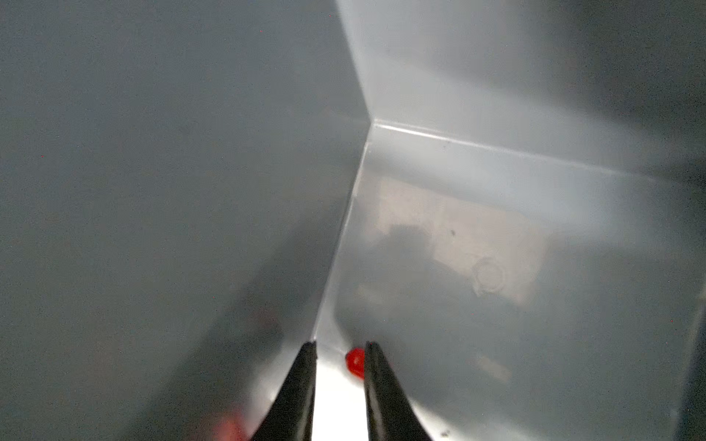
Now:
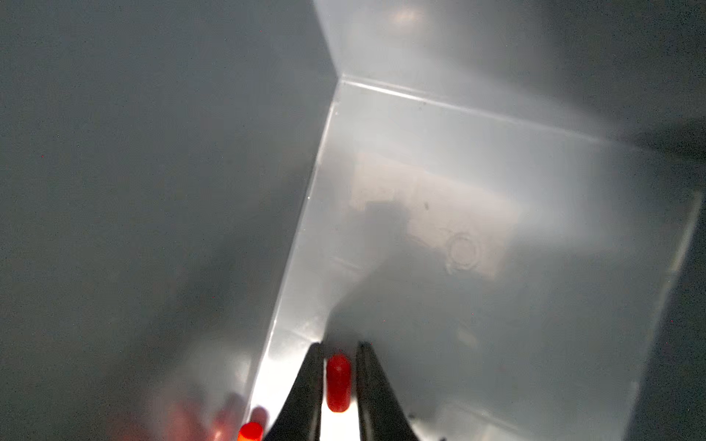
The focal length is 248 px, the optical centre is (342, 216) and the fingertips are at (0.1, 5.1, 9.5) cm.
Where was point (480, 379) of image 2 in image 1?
[510, 400]
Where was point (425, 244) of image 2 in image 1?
[452, 268]
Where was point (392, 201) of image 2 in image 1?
[421, 228]
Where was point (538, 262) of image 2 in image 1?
[566, 286]
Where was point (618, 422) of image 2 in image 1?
out of view
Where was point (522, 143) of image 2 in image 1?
[542, 176]
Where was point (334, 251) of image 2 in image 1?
[366, 274]
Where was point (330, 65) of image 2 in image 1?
[365, 111]
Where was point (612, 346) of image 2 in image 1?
[647, 372]
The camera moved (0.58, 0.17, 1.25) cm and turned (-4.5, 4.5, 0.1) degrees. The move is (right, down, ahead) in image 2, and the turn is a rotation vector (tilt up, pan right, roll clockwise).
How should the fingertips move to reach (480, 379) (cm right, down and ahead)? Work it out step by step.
Same point in image 1: (510, 400)
Lens distortion: small, but non-square pixels can throw off triangulation
Depth ≈ 8.8 cm
Right of the camera ≈ 4.9 cm
Down from the camera ≈ 5.4 cm
Offset = (right, down, depth) − fingertips = (4.9, 5.4, 8.8) − (0.1, 5.1, 9.5) = (4.8, 0.3, -0.7) cm
Would closing now pinch that exact spot? maybe
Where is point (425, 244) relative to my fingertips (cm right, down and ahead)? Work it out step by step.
Same point in image 1: (452, 268)
Lens distortion: small
Without the rotation = (452, 268) rotated by (4.5, -4.5, -0.1) degrees = (428, 247)
Shift in x = 428 − 425 = 3 px, too small to triangulate
Depth ≈ 9.3 cm
Right of the camera = (x − centre x) × depth / focal length = (425 − 342) × 9.3 / 248 = 3.1 cm
Down from the camera = (y − centre y) × depth / focal length = (244 − 216) × 9.3 / 248 = 1.1 cm
Offset = (right, down, depth) − fingertips = (3.1, 1.1, 9.3) − (0.1, 5.1, 9.5) = (3.0, -4.0, -0.2) cm
Would closing now pinch that exact spot? no
